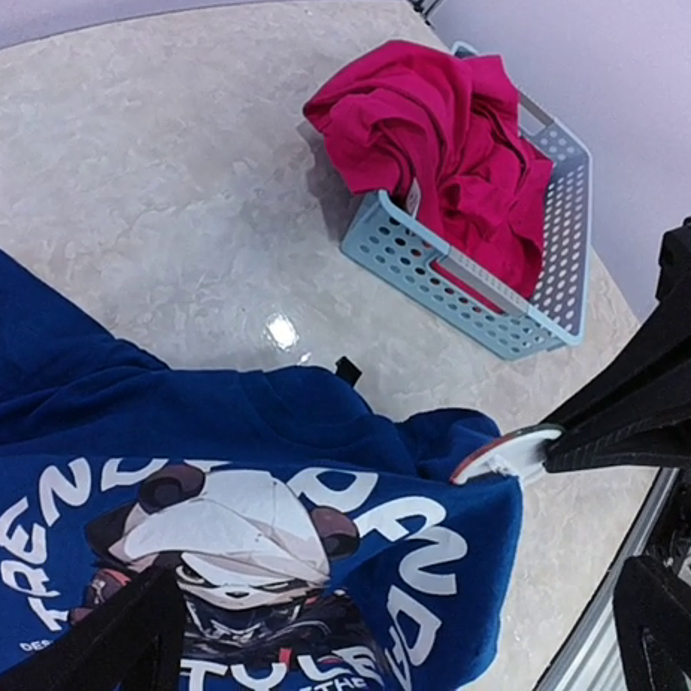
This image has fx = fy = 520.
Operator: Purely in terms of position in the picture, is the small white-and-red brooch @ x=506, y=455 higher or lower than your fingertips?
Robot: higher
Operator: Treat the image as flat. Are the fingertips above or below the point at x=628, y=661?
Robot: above
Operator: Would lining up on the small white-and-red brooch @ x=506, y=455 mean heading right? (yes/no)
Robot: yes
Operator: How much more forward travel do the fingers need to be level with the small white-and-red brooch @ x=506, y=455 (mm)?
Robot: 63 mm
